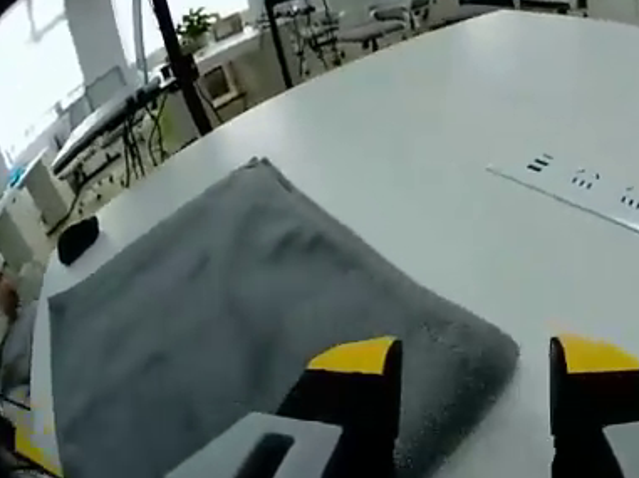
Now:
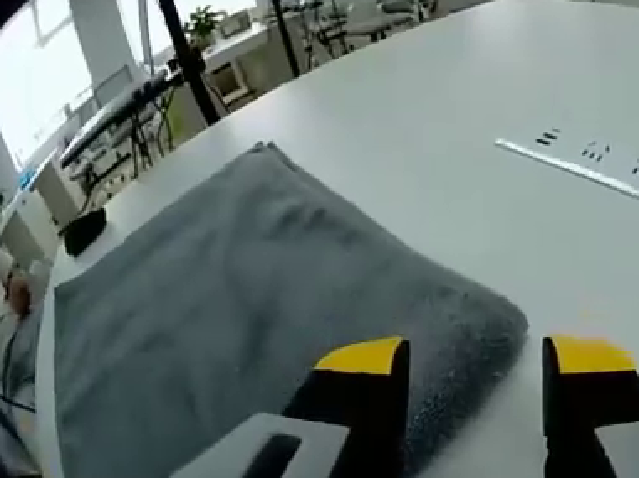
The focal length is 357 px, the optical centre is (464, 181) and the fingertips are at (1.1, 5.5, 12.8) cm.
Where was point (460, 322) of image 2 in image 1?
[456, 351]
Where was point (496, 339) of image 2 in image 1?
[491, 367]
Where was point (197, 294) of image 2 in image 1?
[194, 313]
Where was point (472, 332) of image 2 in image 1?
[468, 361]
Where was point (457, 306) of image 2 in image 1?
[452, 335]
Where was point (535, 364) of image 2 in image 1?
[531, 383]
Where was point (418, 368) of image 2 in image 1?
[414, 389]
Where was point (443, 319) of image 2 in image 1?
[439, 348]
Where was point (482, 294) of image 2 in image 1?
[476, 324]
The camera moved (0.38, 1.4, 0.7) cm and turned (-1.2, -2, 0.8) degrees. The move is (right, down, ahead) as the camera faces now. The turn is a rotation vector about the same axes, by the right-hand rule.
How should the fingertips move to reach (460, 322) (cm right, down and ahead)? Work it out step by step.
Same point in image 1: (456, 351)
Lens distortion: too large to triangulate
Depth ≈ 15.6 cm
Right of the camera ≈ -0.2 cm
Down from the camera ≈ 6.5 cm
Offset = (right, down, depth) - fingertips = (-0.2, 6.5, 15.6) - (1.1, 5.5, 12.8) = (-1.3, 1.0, 2.8) cm
Between the fingers? no
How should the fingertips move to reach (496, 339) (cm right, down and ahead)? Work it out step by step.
Same point in image 1: (491, 367)
Lens distortion: too large to triangulate
Depth ≈ 14.8 cm
Right of the camera ≈ 1.4 cm
Down from the camera ≈ 7.1 cm
Offset = (right, down, depth) - fingertips = (1.4, 7.1, 14.8) - (1.1, 5.5, 12.8) = (0.3, 1.6, 2.0) cm
Between the fingers? no
